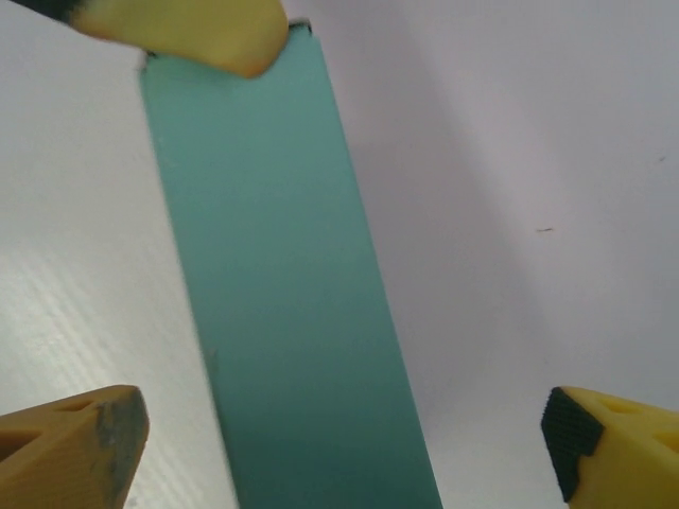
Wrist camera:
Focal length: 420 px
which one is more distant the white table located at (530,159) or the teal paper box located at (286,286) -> white table
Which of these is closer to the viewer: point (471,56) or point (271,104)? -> point (271,104)
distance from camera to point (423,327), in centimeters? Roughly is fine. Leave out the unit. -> 20
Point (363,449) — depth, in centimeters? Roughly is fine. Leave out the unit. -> 9
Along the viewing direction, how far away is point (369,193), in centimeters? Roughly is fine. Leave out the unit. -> 20
